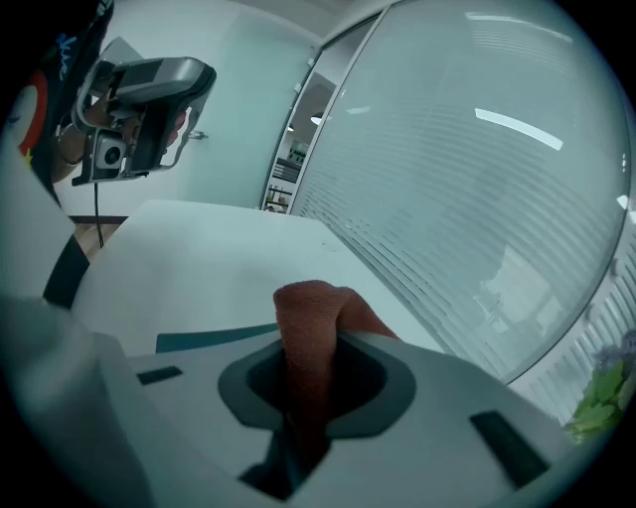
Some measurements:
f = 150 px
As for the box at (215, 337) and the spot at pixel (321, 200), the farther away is the spot at pixel (321, 200).
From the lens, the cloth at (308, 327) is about 7.3 centimeters away.
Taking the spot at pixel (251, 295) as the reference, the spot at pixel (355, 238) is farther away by 28.9 centimeters.
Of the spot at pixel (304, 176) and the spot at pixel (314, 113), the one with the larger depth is the spot at pixel (314, 113).
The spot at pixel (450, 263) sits 27.3 centimeters from the camera.
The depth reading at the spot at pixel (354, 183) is 50.9 centimeters.
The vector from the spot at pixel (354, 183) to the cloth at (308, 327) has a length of 53.8 centimeters.
